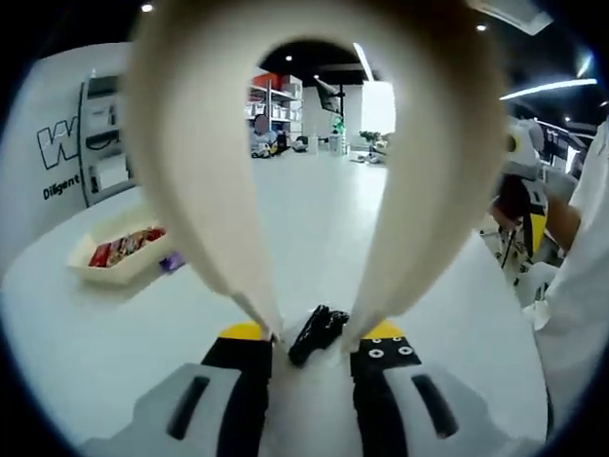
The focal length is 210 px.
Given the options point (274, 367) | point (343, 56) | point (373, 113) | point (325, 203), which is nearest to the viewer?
point (274, 367)

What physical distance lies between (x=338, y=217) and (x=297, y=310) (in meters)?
0.191

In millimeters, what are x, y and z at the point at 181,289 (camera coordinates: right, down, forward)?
(-115, 57, 162)

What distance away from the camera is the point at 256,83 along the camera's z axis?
3.300 m

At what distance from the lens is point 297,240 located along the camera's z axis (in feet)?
0.815

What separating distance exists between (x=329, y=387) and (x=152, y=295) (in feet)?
0.562

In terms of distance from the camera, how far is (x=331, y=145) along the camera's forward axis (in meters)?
1.193

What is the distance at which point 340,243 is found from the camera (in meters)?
0.241

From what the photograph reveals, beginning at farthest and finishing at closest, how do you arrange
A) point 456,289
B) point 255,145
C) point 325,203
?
point 255,145, point 325,203, point 456,289

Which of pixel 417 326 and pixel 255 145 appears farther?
pixel 255 145

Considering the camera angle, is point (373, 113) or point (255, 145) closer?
point (255, 145)

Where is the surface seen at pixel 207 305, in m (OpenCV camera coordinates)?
(-0.080, 0.063, 0.148)

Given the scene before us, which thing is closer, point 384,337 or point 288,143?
point 384,337

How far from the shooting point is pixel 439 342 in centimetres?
10.6

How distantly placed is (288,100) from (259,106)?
54.61 inches

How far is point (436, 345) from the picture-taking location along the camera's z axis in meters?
0.105

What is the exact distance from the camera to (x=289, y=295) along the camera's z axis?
0.163 metres

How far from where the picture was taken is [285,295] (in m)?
0.163

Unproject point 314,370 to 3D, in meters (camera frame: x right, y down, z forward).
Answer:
(0.005, 0.084, 0.101)

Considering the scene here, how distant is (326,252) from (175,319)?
164mm

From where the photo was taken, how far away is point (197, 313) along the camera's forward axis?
0.139 meters

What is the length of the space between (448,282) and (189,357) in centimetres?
23.1

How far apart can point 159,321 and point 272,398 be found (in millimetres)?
110
